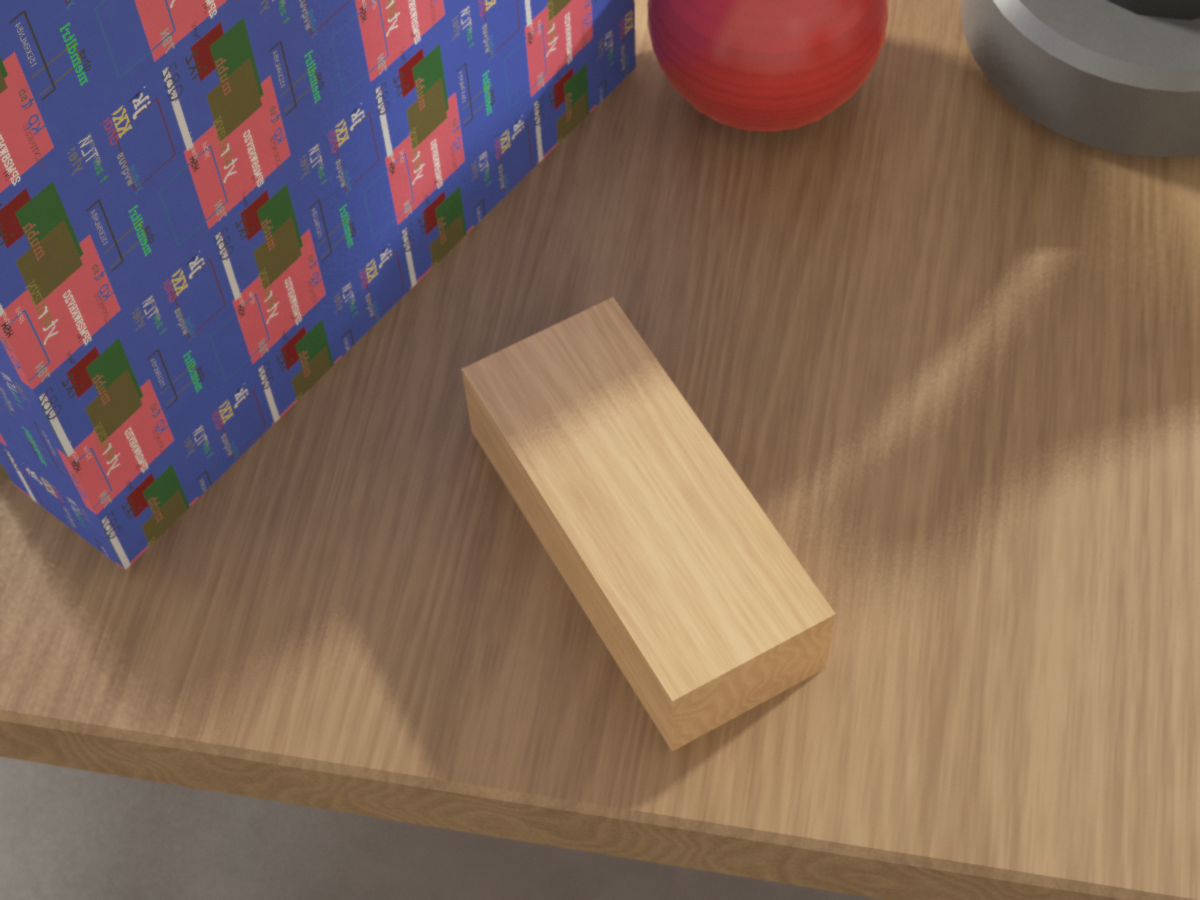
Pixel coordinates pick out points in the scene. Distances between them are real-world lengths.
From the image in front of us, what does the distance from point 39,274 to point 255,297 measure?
78mm

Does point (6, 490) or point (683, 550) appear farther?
point (6, 490)

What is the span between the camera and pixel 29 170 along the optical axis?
14.92 inches

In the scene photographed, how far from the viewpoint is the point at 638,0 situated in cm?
58.6

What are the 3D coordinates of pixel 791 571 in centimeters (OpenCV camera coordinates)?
(4.4, 2.8, 45.1)

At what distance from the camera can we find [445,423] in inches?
20.06

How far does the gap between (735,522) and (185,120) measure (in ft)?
0.508

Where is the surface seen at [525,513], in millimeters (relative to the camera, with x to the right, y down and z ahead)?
(-19, 16, 492)

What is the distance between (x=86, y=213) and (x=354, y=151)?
8.7 cm

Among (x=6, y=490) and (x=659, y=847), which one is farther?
(x=6, y=490)

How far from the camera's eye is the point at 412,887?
4.082ft

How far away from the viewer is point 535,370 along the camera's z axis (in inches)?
18.99

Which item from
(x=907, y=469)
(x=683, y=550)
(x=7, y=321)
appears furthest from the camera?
(x=907, y=469)

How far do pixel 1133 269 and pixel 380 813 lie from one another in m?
0.247

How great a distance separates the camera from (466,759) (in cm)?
46.1

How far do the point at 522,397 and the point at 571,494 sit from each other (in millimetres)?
30

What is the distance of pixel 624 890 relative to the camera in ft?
4.066

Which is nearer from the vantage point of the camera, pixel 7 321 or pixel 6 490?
pixel 7 321

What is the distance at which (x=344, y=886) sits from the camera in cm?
124.6

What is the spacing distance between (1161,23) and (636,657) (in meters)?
0.232

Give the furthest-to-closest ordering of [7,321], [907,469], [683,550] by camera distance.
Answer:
[907,469]
[683,550]
[7,321]

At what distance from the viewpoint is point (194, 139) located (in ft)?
1.366

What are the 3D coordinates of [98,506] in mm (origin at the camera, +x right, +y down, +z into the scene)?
(-119, 13, 463)
